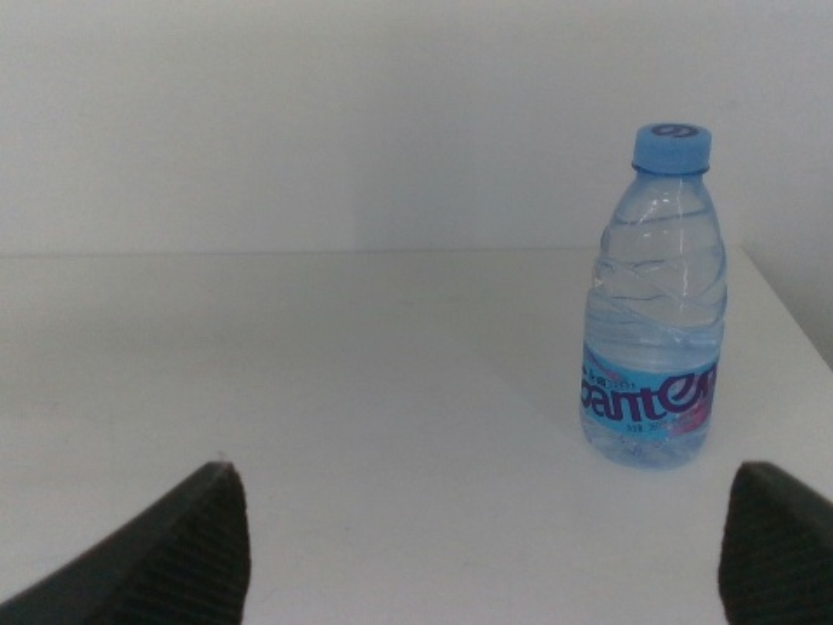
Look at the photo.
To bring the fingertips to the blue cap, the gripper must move 9.1 cm to the right, 2.5 cm up and 24.1 cm forward.
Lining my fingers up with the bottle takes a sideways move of 9.2 cm to the right.
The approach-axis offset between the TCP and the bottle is 24.2 cm.
